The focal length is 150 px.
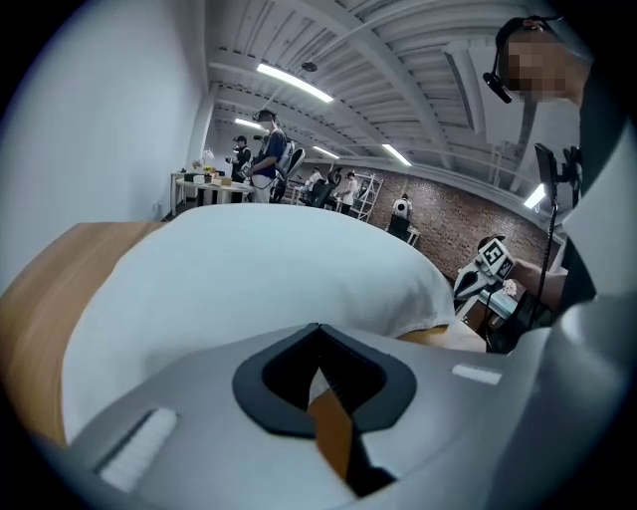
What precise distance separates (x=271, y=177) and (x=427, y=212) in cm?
434.2

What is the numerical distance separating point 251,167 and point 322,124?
388.8 centimetres

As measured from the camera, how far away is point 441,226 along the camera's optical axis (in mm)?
3469

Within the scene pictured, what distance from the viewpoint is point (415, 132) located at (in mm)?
2563

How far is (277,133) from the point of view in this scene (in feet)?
4.714

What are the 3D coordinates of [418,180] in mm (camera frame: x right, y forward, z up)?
(3160, 3883, 2231)

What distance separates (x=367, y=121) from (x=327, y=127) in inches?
62.24

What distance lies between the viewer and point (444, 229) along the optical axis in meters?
3.406

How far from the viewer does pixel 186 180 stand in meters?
1.231

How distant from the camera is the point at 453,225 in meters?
3.210

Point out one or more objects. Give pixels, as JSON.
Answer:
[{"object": "cloth", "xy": [268, 268]}]

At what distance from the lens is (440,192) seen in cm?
341.0

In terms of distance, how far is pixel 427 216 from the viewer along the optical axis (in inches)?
148.32

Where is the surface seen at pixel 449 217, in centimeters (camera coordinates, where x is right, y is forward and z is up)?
(364.1, 327.9, 95.8)
